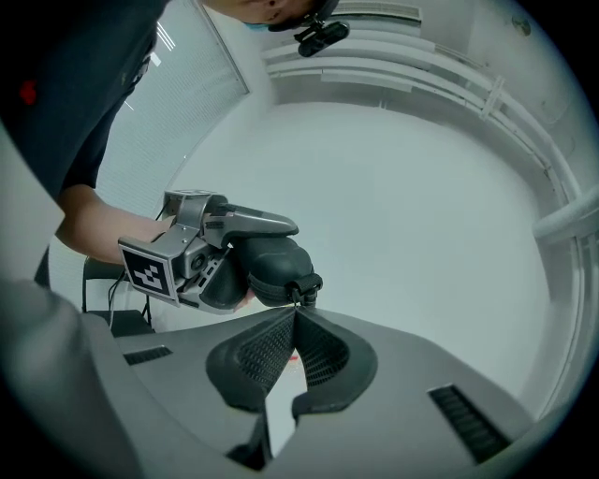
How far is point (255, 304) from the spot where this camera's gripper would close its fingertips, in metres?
0.63

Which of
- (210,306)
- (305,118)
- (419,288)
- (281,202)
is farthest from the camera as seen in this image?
(305,118)

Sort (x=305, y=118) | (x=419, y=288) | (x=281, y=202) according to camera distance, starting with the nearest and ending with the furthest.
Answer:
(x=419, y=288) → (x=281, y=202) → (x=305, y=118)

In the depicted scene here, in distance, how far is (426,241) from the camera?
0.55 m

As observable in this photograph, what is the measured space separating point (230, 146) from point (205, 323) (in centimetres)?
144.5

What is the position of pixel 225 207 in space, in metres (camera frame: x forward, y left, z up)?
(0.162, 0.090, 0.038)

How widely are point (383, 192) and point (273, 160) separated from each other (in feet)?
2.45

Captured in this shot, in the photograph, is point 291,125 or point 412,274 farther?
point 291,125

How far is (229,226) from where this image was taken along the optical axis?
0.491ft

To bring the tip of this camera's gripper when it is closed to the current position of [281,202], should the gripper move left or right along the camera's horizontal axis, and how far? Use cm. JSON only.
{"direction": "left", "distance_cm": 8.6}

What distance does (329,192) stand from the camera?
744 millimetres

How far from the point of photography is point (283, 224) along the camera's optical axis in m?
0.16

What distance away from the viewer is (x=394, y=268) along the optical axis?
55.3 cm

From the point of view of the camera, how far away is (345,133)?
870 millimetres

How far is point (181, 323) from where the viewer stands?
667 mm

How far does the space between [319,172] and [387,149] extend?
0.50 metres

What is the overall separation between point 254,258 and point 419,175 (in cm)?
100.5

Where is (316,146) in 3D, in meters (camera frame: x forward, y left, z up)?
(0.882, -0.136, 0.639)

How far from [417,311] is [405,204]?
1.712 feet

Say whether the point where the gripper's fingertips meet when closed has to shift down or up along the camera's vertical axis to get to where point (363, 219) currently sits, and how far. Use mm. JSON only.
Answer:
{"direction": "up", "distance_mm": 145}

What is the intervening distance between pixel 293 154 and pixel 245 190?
41.2 cm

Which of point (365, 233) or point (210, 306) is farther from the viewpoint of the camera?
point (365, 233)

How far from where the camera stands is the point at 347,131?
2.865 ft

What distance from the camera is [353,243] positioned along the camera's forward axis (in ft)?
2.08

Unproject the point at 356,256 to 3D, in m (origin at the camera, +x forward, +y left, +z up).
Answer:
(0.613, -0.267, -0.086)

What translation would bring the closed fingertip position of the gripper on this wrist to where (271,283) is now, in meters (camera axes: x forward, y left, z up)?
(0.012, 0.015, 0.013)

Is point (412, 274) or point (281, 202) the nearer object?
point (412, 274)
